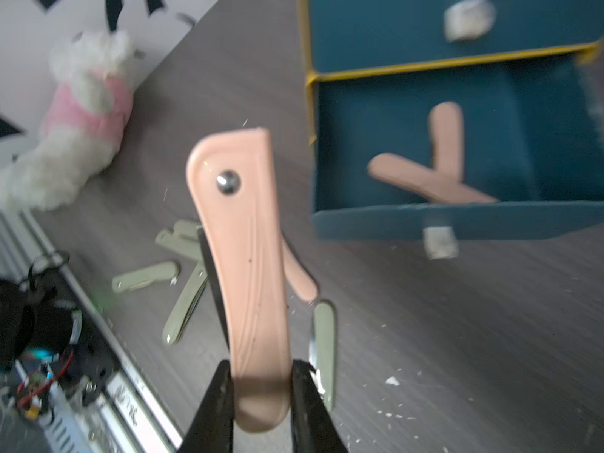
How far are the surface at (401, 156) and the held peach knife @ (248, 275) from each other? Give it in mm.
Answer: ~219 mm.
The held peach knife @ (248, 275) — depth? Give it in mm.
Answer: ~70 mm.
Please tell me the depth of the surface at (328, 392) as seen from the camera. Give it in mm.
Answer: ~270 mm.
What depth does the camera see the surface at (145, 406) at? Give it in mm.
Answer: ~280 mm.
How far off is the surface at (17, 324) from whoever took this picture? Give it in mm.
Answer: ~230 mm.
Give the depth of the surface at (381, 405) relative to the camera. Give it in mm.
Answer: ~264 mm.
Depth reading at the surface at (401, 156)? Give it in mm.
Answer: ~248 mm.
